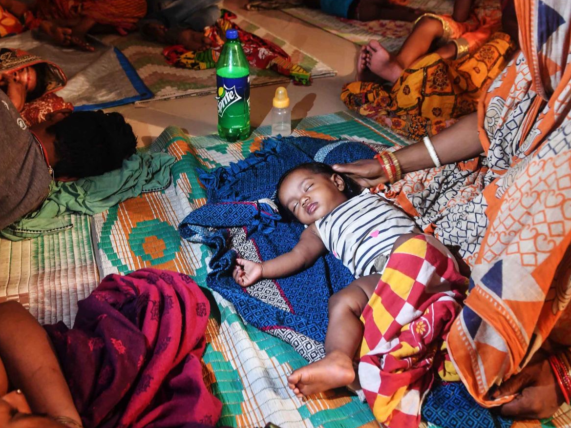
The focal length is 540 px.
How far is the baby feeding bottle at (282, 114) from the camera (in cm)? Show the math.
Endpoints: (281, 86), (281, 135)
Real span ≈ 23.5 cm
Span in pixels = 135 − 86 = 49 px
Depth = focal length × real span ÷ span in pixels = 540 × 23.5 ÷ 49 = 259.0 cm
